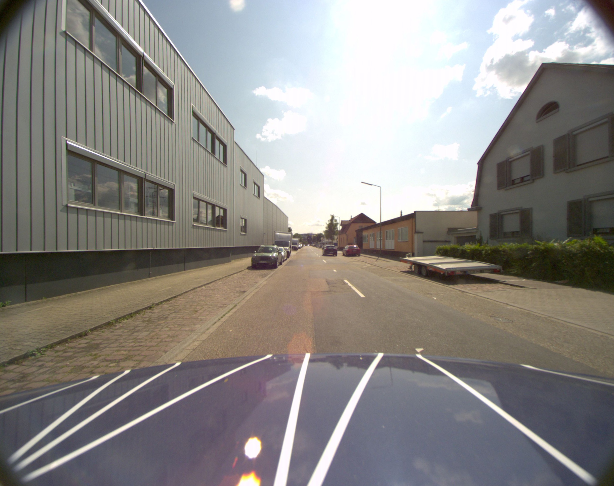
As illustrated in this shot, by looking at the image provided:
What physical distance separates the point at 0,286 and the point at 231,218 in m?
12.7

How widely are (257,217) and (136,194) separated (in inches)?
712

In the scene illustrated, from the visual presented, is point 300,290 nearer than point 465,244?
Yes

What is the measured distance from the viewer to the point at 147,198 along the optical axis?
32.1 feet

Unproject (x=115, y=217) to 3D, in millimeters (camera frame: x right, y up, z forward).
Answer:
(-6657, 967, 7462)

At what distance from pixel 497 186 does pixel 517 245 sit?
3.90 m

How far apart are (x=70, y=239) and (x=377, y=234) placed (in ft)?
89.6

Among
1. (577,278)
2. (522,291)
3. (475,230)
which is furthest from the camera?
(475,230)

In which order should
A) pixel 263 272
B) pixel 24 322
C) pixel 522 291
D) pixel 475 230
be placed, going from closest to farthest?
pixel 24 322, pixel 522 291, pixel 263 272, pixel 475 230

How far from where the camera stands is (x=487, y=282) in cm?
835

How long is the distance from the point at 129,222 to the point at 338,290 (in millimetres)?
8443

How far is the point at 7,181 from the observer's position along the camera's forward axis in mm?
4906

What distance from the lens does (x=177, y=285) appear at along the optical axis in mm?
8461

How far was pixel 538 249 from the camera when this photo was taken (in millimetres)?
11035

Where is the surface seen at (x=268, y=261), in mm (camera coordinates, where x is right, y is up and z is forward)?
(-2593, -1080, 14153)

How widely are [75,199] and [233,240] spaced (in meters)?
10.1

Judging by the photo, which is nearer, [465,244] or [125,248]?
[125,248]

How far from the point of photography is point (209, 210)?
53.1 ft

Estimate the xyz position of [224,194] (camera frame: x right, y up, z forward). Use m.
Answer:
(-6.11, 3.71, 15.73)

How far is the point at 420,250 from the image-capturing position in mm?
17810

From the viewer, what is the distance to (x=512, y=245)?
12.8 metres

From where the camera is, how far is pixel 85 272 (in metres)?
6.70

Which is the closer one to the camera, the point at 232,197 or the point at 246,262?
the point at 232,197
